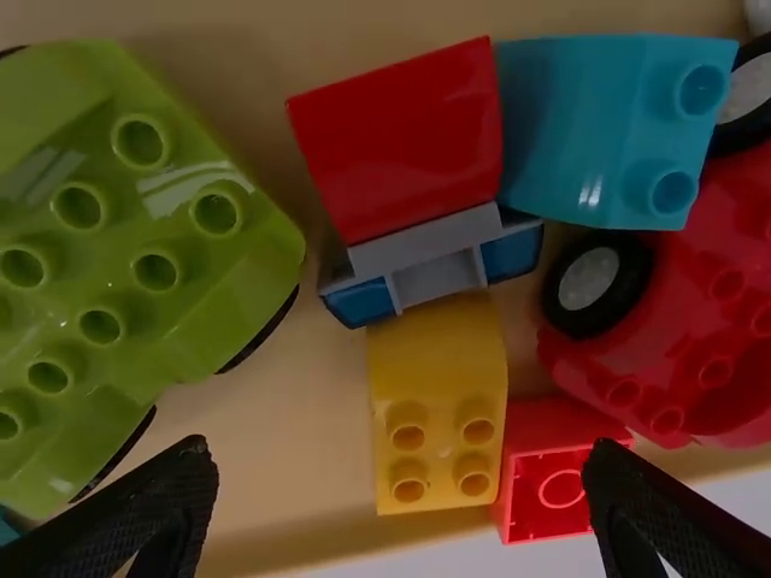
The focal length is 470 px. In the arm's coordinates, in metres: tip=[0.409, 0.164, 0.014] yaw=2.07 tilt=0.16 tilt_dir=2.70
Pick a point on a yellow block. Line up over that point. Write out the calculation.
Yellow block: pixel (437, 402)
Where the gripper would land: (390, 423)
Gap right in the picture: about 0.011 m
Gap up in the picture: about 0.004 m
Picture right, in the arm's axes = (cos(yaw), sin(yaw)) = (cos(2.07), sin(2.07)) = (-0.479, 0.878)
Picture up, in the arm's axes = (-sin(yaw), cos(yaw)) = (-0.878, -0.479)
Move = gap right * picture right + gap up * picture up = 0.011 * (-0.479, 0.878) + 0.004 * (-0.878, -0.479) = (-0.009, 0.008) m
New position = tip + move = (0.409, 0.164) + (-0.009, 0.008) = (0.400, 0.172) m
Distance to move = sqrt((-0.009)^2 + 0.008^2) = 0.012 m
Lined up to begin with (within 0.02 m)? 0.012 < 0.02, so yes
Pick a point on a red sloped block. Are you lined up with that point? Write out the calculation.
Red sloped block: pixel (402, 139)
Where the gripper would land: (390, 423)
Gap right in the picture: about 0.002 m
Gap up in the picture: about 0.063 m
Picture right, in the arm's axes = (cos(yaw), sin(yaw)) = (cos(2.07), sin(2.07)) = (-0.479, 0.878)
Picture up, in the arm's axes = (-sin(yaw), cos(yaw)) = (-0.878, -0.479)
Move = gap right * picture right + gap up * picture up = 0.002 * (-0.479, 0.878) + 0.063 * (-0.878, -0.479) = (-0.056, -0.028) m
New position = tip + move = (0.409, 0.164) + (-0.056, -0.028) = (0.353, 0.136) m
Distance to move = sqrt((-0.056)^2 + (-0.028)^2) = 0.063 m
Lined up (within 0.02 m)? 0.063 >= 0.02, so no
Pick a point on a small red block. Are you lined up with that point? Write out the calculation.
Small red block: pixel (548, 476)
Where the gripper would land: (390, 423)
Gap right in the picture: about 0.040 m
Gap up in the picture: about -0.020 m
Picture right, in the arm's axes = (cos(yaw), sin(yaw)) = (cos(2.07), sin(2.07)) = (-0.479, 0.878)
Picture up, in the arm's axes = (-sin(yaw), cos(yaw)) = (-0.878, -0.479)
Move = gap right * picture right + gap up * picture up = 0.040 * (-0.479, 0.878) + (-0.020) * (-0.878, -0.479) = (-0.002, 0.045) m
New position = tip + move = (0.409, 0.164) + (-0.002, 0.045) = (0.407, 0.209) m
Distance to move = sqrt((-0.002)^2 + 0.045^2) = 0.045 m
Lined up (within 0.02 m)? 0.045 >= 0.02, so no
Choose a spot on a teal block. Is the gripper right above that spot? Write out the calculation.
Teal block: pixel (613, 127)
Where the gripper would land: (390, 423)
Gap right in the picture: about 0.037 m
Gap up in the picture: about 0.064 m
Picture right, in the arm's axes = (cos(yaw), sin(yaw)) = (cos(2.07), sin(2.07)) = (-0.479, 0.878)
Picture up, in the arm's axes = (-sin(yaw), cos(yaw)) = (-0.878, -0.479)
Move = gap right * picture right + gap up * picture up = 0.037 * (-0.479, 0.878) + 0.064 * (-0.878, -0.479) = (-0.074, 0.002) m
New position = tip + move = (0.409, 0.164) + (-0.074, 0.002) = (0.335, 0.166) m
Distance to move = sqrt((-0.074)^2 + 0.002^2) = 0.074 m
Lined up (within 0.02 m)? 0.074 >= 0.02, so no
